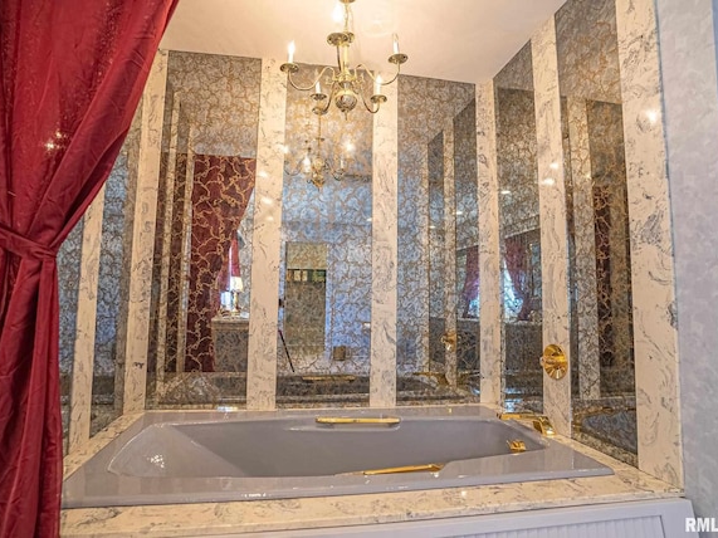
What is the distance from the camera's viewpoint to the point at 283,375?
6.58 feet

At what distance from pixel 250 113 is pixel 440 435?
1.94 meters

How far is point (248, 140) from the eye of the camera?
205 centimetres

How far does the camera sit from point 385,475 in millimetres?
1186

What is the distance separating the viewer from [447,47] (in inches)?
80.2

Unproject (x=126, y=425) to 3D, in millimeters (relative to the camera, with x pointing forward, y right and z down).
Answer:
(1643, -1032, 694)

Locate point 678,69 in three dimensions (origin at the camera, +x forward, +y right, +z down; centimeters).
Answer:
(122, 99, -62)

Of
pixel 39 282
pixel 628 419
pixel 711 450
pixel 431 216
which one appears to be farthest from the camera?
pixel 431 216

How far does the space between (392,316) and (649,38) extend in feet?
5.01

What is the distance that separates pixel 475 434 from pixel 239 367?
4.03 feet

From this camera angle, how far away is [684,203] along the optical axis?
119 centimetres

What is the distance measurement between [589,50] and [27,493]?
2302 millimetres

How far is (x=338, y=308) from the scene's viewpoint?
210cm

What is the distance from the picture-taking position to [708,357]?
1098mm

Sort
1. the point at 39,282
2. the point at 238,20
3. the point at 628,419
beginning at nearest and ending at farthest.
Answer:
the point at 39,282 → the point at 628,419 → the point at 238,20

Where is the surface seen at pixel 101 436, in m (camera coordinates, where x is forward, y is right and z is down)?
(1.49, -1.04, 0.68)

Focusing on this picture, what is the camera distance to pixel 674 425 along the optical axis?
119 cm

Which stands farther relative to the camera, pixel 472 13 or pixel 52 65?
pixel 472 13

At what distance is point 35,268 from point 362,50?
5.96 feet

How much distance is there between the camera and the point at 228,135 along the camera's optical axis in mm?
2032

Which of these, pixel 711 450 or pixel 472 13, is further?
pixel 472 13

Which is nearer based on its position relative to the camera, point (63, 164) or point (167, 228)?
point (63, 164)

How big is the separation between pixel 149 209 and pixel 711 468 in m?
2.39
